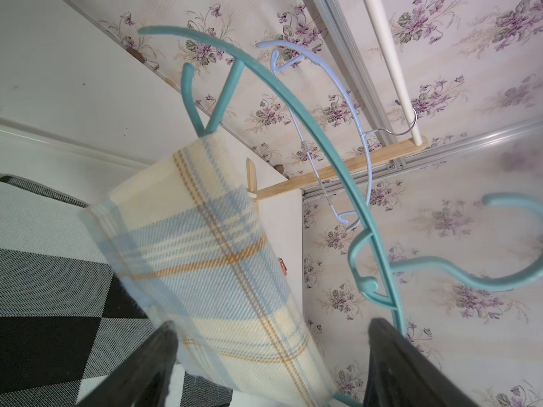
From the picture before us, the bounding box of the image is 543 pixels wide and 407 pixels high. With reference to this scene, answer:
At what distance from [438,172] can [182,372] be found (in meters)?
0.89

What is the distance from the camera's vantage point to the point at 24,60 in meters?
0.35

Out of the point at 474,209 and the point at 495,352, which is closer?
the point at 495,352

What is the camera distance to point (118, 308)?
14.60 inches

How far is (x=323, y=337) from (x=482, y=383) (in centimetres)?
42.8

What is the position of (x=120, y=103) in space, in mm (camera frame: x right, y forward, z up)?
(-295, 451, 183)

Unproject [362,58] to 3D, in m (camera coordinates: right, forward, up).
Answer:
(0.211, 0.518, 0.314)

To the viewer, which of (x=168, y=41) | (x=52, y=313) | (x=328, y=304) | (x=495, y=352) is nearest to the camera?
(x=52, y=313)

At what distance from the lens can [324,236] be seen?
0.95m

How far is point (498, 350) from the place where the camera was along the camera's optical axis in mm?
557

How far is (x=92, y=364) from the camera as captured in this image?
0.33 metres

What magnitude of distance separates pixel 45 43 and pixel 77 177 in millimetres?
215

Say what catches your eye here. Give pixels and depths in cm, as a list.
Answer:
- scarf (219, 282): 17.3 cm

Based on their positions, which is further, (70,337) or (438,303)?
(438,303)

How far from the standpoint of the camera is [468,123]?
0.66 meters

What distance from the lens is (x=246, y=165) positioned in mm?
716

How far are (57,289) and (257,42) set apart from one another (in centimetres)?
54.5

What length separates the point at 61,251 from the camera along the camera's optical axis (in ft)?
1.09
